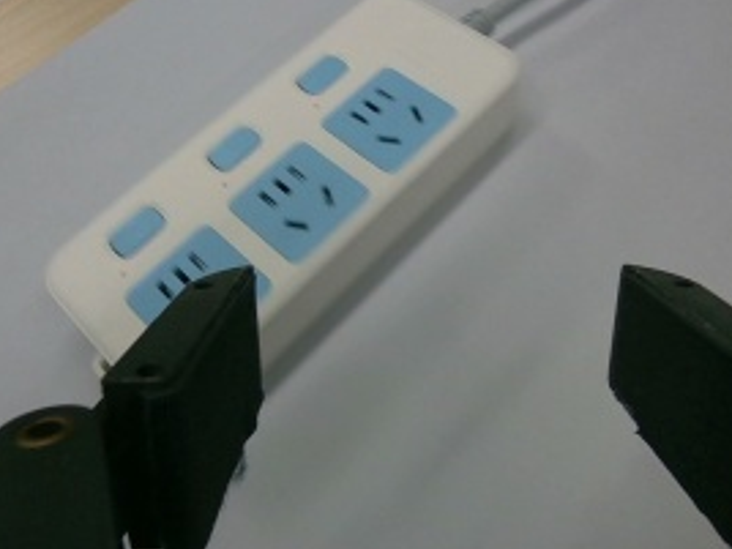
Camera-to-strip seen at <290, 195> range, in centimetres? Number only. -> 19.1
Camera-to-spot at <569, 432> range, in centimetres? Number only. -> 17.8
Camera-to-spot at <558, 372> range, in centimetres? Number only. -> 18.7
Camera-to-spot at <678, 140> range, in centimetres? Number only. -> 22.0
